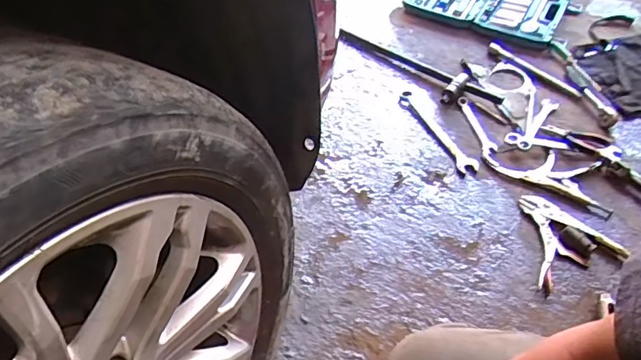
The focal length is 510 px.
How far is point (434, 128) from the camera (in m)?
1.087
